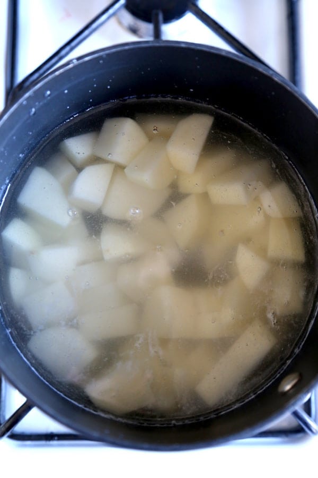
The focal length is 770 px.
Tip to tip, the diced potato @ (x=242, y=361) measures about 60 millimeters.
